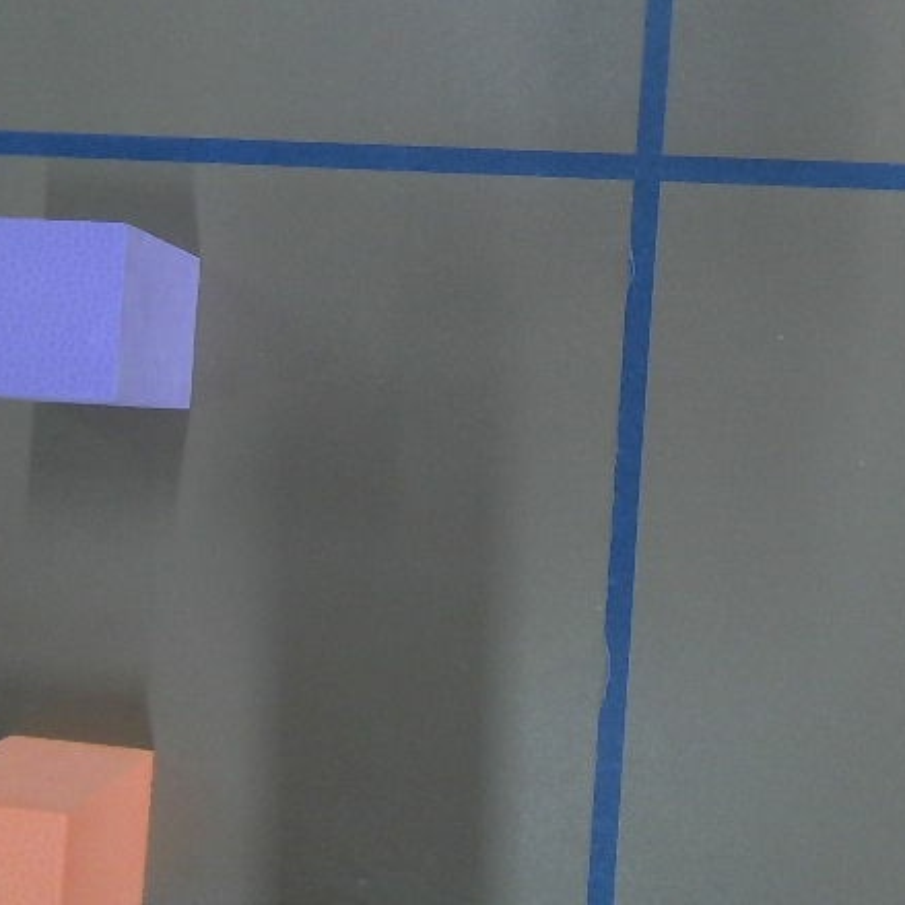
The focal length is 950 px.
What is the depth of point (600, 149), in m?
0.367
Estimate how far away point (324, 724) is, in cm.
37.0
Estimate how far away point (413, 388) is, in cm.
37.1
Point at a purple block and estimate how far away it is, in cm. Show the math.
Location: (75, 312)
Endpoints: (68, 400), (80, 221)
Span in the image = sqrt((80 - 68)^2 + (400 - 221)^2) = 179 px
True span: about 6.1 cm
Distance = focal length * true span / span in the image = 950 * 6.1 / 179 = 32.4 cm
